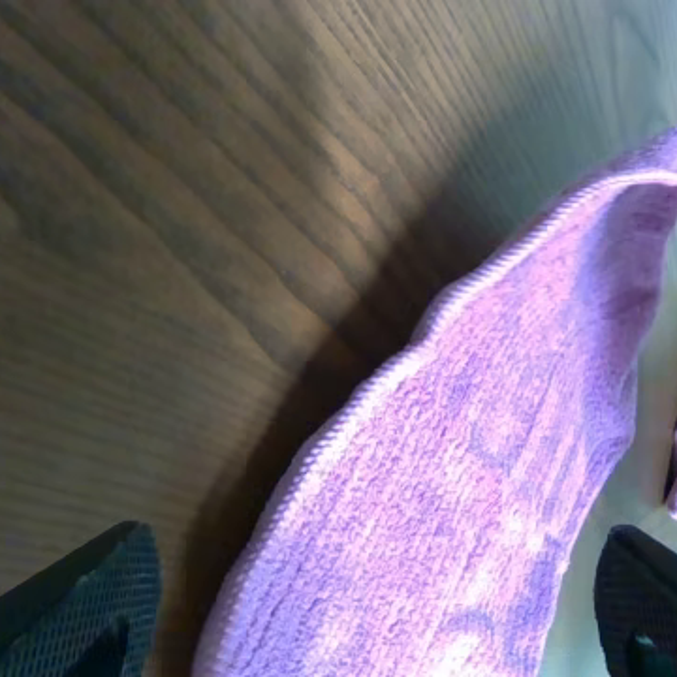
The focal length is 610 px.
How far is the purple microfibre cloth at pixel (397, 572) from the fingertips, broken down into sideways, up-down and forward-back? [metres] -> Right 0.011 metres, down 0.120 metres, forward 0.109 metres
